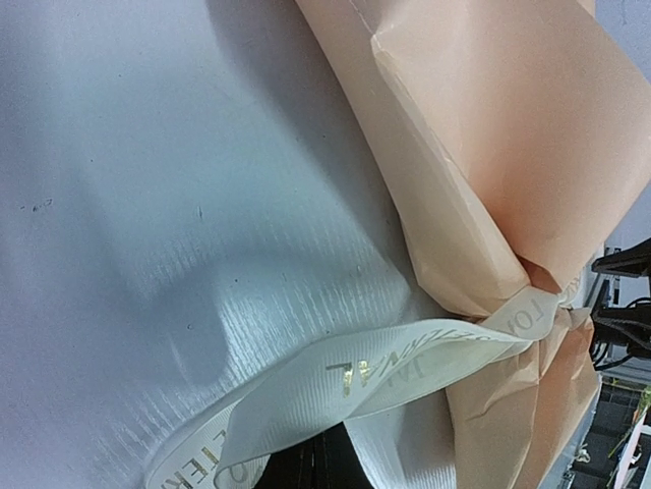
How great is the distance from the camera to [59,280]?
0.091 metres

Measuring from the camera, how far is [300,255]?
141mm

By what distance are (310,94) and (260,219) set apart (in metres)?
0.058

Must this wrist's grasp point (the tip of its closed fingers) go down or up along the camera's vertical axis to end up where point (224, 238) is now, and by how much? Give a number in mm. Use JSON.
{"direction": "up", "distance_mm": 52}

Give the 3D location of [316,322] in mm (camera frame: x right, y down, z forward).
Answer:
(0, 36, 147)

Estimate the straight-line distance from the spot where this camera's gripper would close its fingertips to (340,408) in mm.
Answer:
17

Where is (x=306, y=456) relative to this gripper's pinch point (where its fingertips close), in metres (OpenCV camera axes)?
(-0.003, -0.004, -0.028)

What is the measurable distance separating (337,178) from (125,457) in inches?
5.77

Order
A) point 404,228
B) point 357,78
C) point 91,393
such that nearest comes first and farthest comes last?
point 91,393 → point 357,78 → point 404,228

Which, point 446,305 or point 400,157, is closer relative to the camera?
point 400,157

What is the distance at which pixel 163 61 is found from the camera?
0.105 m

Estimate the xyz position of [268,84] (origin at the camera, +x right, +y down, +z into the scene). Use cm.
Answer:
(-2.0, -6.2, 12.9)

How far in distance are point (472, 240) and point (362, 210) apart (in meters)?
0.052

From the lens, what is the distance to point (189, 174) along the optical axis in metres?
0.115

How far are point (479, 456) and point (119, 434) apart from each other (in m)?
0.184

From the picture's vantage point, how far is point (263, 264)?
132mm

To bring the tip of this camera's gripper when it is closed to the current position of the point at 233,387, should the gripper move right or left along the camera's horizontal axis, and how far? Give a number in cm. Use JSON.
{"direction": "left", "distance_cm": 3.4}

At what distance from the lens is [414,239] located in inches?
6.42

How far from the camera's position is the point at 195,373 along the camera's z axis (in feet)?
0.388

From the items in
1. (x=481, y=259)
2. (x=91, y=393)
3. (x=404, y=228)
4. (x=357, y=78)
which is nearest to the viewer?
(x=91, y=393)

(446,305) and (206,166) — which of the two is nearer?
(206,166)

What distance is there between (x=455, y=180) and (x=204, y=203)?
96 mm

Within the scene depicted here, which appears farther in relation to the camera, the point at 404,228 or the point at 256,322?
the point at 404,228

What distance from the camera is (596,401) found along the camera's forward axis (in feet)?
2.099

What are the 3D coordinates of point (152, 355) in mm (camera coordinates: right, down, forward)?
(-59, 41, 109)

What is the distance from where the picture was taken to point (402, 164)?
0.137 m
